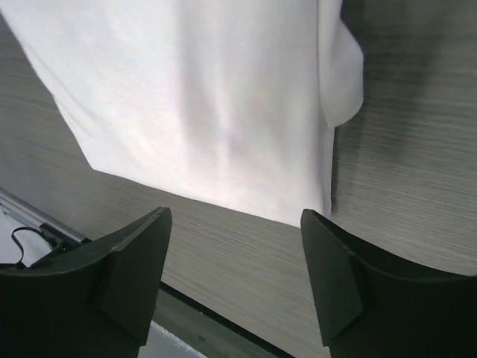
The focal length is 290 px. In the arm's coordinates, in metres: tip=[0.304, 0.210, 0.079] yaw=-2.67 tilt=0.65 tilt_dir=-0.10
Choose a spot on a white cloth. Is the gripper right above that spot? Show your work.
White cloth: pixel (211, 101)
Where the gripper would land: (274, 176)
Error right in the picture ≈ -0.043 m
Error up in the picture ≈ 0.042 m
Picture right, in the arm's axes = (cos(yaw), sin(yaw)) = (cos(-2.67), sin(-2.67)) = (-0.891, -0.454)
Picture up, in the arm's axes = (-sin(yaw), cos(yaw)) = (0.454, -0.891)
Move = error right * picture right + error up * picture up = -0.043 * (-0.891, -0.454) + 0.042 * (0.454, -0.891) = (0.057, -0.018) m
Goal = tip + move = (0.304, 0.210) + (0.057, -0.018) = (0.361, 0.192) m
Distance to move = sqrt(0.057^2 + (-0.018)^2) = 0.060 m
Lined up (within 0.02 m)? 0.060 >= 0.02, so no
